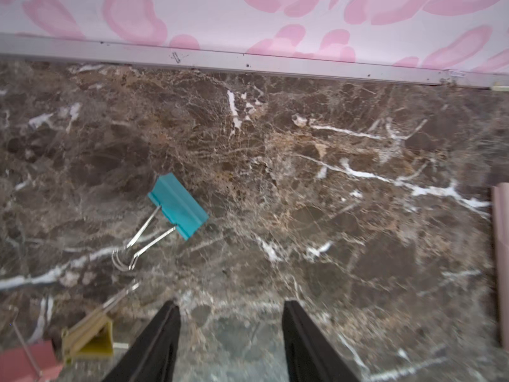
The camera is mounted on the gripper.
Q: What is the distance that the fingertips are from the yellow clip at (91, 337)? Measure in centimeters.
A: About 9.7 cm
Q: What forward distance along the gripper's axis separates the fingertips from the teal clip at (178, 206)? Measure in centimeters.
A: About 9.1 cm
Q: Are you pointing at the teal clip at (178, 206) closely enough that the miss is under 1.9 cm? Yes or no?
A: No
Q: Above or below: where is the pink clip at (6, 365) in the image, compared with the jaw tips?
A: Below
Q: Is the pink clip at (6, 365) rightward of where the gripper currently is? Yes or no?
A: No
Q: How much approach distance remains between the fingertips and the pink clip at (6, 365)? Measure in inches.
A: About 0.4 in
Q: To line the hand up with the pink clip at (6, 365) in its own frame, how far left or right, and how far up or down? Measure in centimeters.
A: Left by 14.0 cm, down by 6.4 cm
